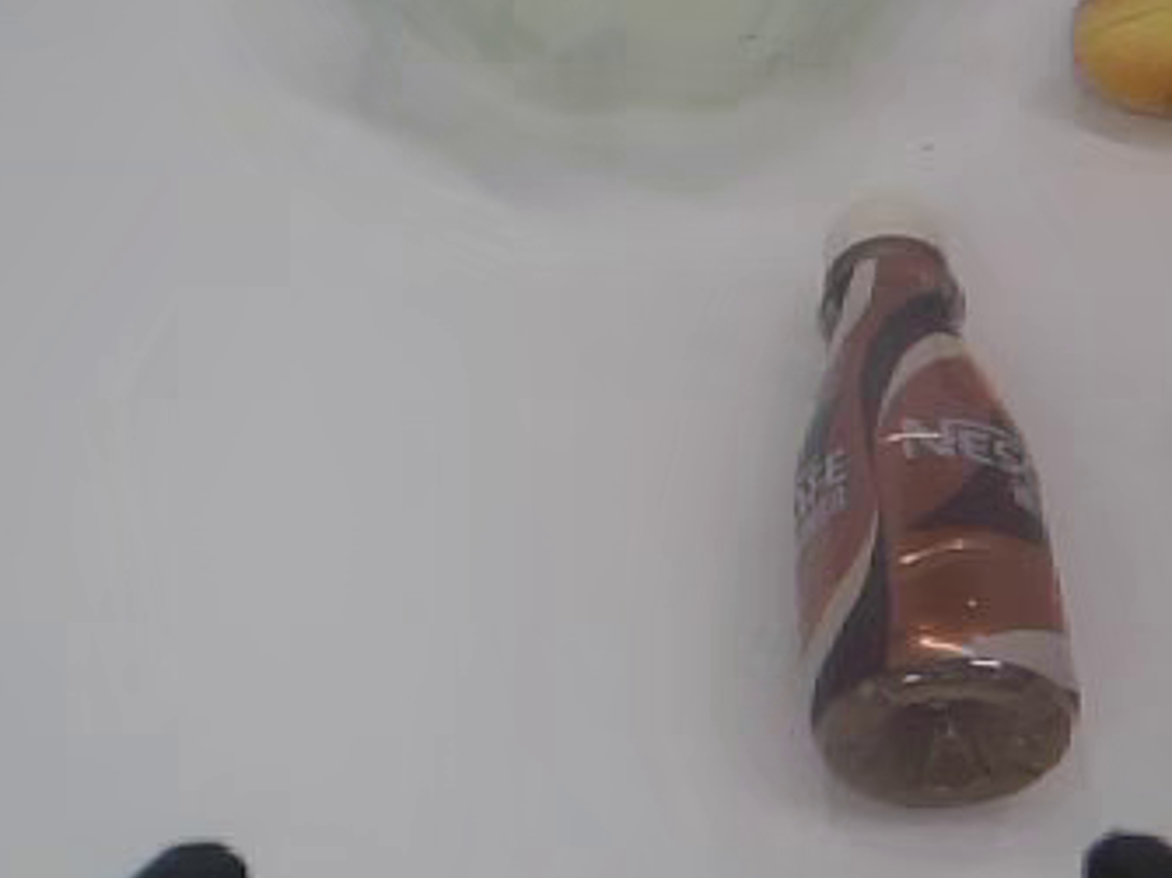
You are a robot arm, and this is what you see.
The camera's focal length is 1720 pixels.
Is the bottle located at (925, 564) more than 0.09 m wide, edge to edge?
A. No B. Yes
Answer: A. No
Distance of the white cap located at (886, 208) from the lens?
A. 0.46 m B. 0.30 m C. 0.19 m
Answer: A. 0.46 m
